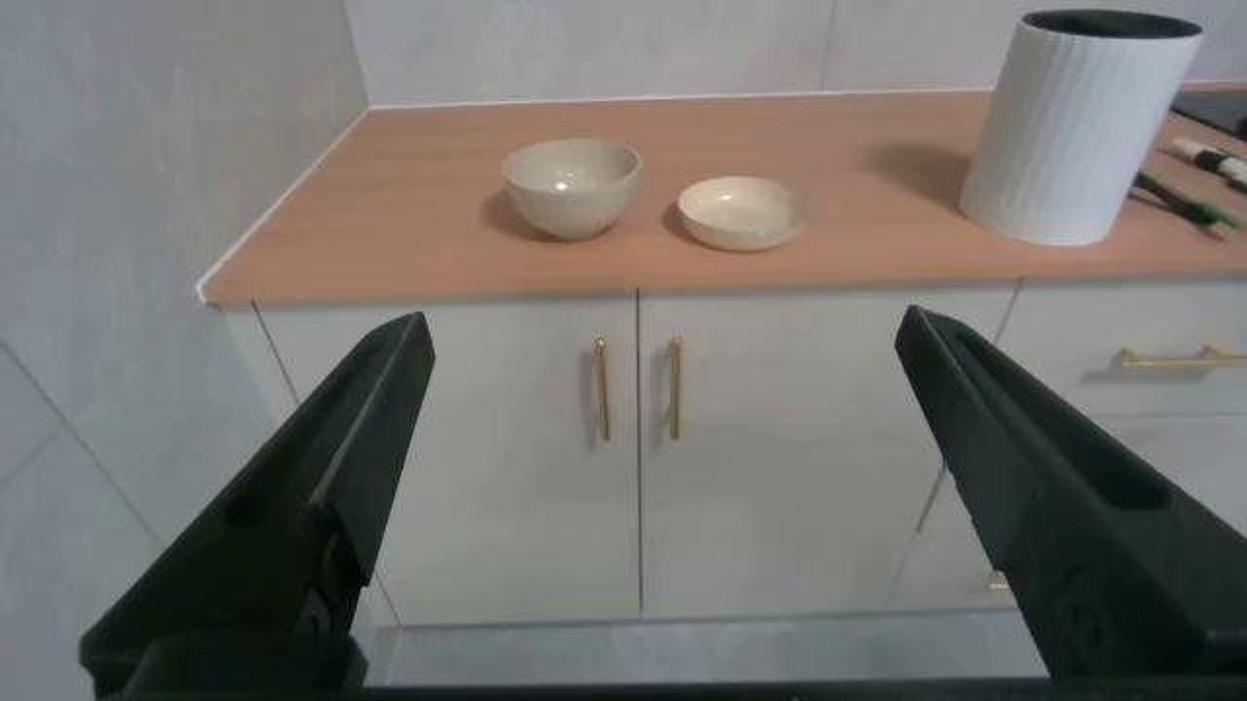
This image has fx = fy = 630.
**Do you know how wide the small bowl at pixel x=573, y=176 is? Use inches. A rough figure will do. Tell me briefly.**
About 5 inches across.

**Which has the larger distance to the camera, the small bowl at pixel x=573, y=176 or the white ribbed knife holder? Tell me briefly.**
My answer is the small bowl.

